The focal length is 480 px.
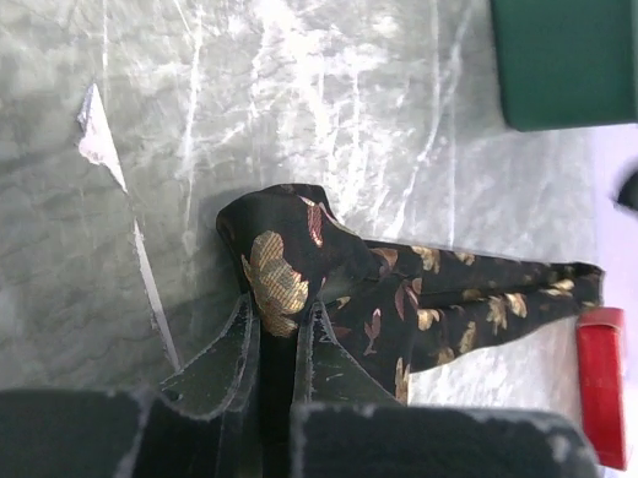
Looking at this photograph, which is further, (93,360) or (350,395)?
(93,360)

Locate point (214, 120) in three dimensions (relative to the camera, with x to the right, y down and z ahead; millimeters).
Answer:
(-34, -38, 155)

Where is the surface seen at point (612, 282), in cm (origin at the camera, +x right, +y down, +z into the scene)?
(40.0, 6.0, 65.6)

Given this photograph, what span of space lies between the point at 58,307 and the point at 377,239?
0.14 m

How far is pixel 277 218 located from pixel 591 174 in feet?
1.88

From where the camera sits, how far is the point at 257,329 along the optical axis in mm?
114

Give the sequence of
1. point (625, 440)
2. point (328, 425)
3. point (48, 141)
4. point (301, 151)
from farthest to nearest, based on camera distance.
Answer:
point (625, 440)
point (301, 151)
point (48, 141)
point (328, 425)

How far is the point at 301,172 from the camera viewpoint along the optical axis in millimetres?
187

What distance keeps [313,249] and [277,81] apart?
0.08 meters

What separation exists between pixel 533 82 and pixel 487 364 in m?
0.20

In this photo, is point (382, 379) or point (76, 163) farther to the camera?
point (382, 379)

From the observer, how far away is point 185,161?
147 mm

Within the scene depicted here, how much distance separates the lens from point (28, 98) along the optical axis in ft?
0.37

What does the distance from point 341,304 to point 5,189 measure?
10.0cm

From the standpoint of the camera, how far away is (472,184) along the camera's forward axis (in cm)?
31.2

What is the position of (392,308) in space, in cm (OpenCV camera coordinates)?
(2.7, 2.6, 17.8)

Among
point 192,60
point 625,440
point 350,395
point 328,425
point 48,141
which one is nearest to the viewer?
point 328,425

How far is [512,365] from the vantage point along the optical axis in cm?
37.1

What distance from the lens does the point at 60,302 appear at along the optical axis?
0.386ft

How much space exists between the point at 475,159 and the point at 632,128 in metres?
0.40

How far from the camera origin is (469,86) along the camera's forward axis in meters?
0.31

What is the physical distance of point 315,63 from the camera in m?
0.19

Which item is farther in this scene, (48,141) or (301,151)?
(301,151)
